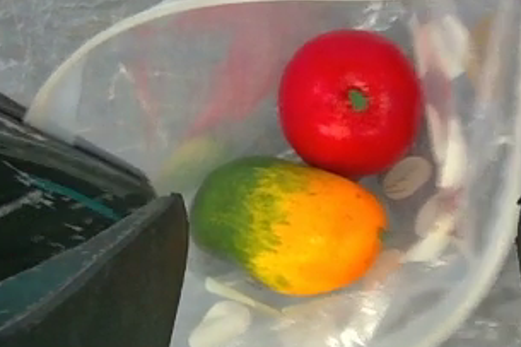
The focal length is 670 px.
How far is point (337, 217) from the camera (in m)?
0.315
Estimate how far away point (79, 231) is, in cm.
16.6
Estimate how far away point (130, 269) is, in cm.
11.2
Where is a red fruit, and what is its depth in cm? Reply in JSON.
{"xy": [349, 88], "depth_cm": 32.5}
